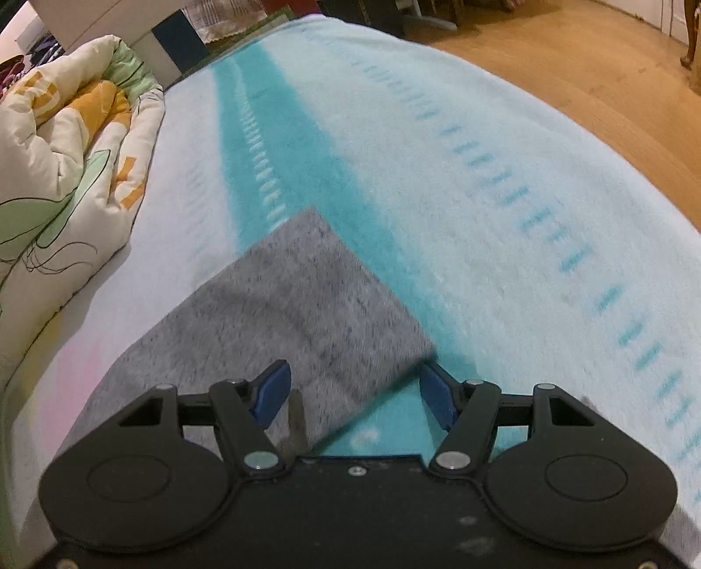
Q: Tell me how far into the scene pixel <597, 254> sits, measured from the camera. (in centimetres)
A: 17.7
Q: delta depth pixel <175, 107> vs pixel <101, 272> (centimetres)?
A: 15.0
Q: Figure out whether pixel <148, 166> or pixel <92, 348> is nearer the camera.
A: pixel <92, 348>
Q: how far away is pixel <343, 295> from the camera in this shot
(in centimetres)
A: 20.1
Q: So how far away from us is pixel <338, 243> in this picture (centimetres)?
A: 22.1
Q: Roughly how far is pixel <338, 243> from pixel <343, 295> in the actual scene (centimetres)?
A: 4.1
